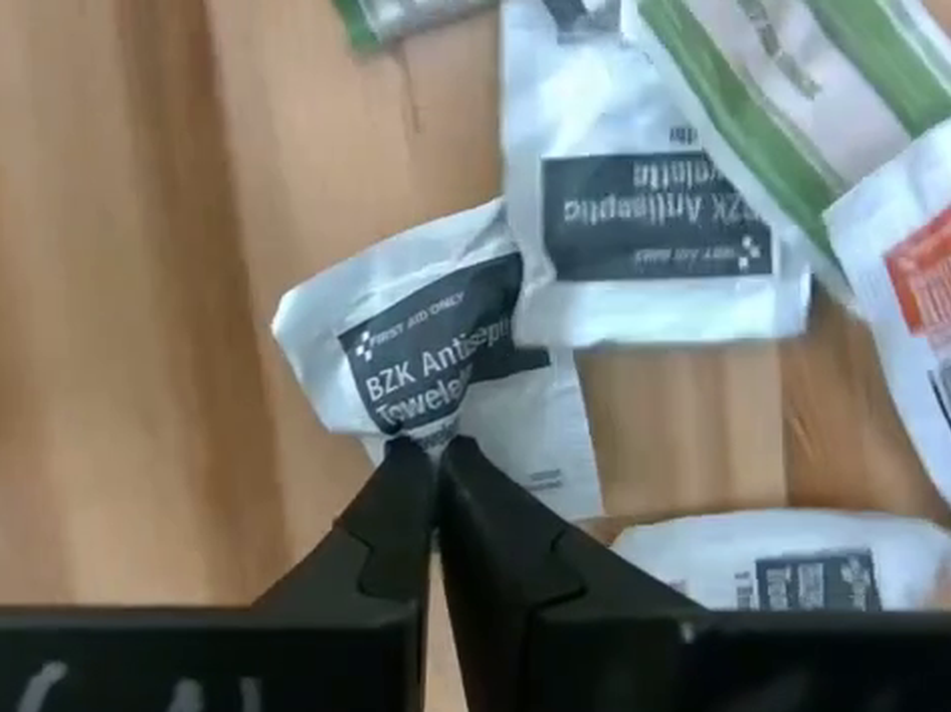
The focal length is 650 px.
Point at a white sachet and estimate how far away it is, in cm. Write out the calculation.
Position in the image: (658, 268)
Edges: (650, 62), (659, 342)
Apparent span = √((659 − 650)² + (342 − 62)²) = 280 px
Real span ≈ 4.4 cm
Depth = focal length × real span / apparent span = 650 × 4.4 / 280 = 10.2 cm
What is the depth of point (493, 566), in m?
0.072
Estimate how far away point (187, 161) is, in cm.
11.3
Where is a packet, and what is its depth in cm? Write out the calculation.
Position in the image: (395, 324)
Edges: (360, 438), (549, 350)
Apparent span = √((549 − 360)² + (438 − 350)²) = 208 px
Real span ≈ 3.5 cm
Depth = focal length × real span / apparent span = 650 × 3.5 / 208 = 10.9 cm
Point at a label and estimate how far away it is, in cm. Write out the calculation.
Position in the image: (650, 220)
Edges: (543, 219), (752, 212)
Apparent span = √((752 − 543)² + (219 − 212)²) = 209 px
Real span ≈ 3.3 cm
Depth = focal length × real span / apparent span = 650 × 3.3 / 209 = 10.3 cm
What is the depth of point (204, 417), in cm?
11.9
